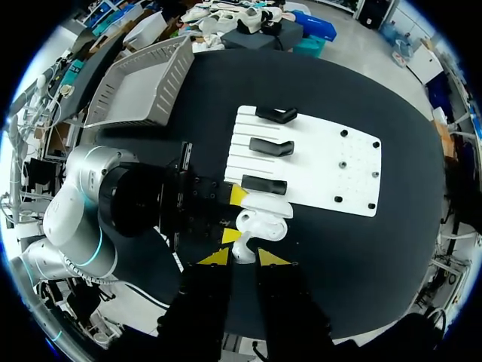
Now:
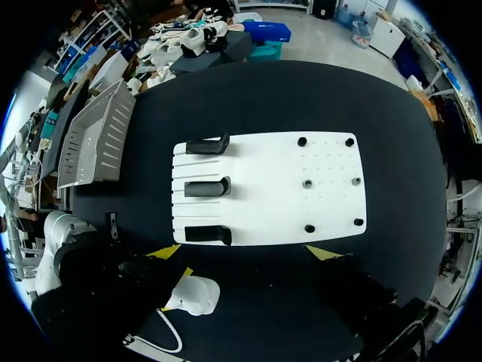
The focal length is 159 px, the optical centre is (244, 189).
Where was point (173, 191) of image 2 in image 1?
[231, 144]
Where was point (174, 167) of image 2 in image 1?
[236, 123]
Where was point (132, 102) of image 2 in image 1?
[191, 59]
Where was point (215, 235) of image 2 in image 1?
[267, 187]
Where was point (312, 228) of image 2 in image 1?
[341, 199]
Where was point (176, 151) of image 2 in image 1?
[241, 111]
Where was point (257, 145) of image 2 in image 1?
[311, 126]
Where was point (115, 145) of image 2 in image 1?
[171, 92]
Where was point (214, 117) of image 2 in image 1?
[277, 93]
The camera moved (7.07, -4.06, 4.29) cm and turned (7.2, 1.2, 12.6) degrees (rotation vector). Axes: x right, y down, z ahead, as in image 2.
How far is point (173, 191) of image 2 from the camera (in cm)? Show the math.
In image 1: (231, 144)
Lens distortion: too large to triangulate
Depth ≈ 23.3 cm
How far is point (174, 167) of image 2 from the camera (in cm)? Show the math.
In image 1: (236, 123)
Lens distortion: too large to triangulate
Depth ≈ 23.7 cm
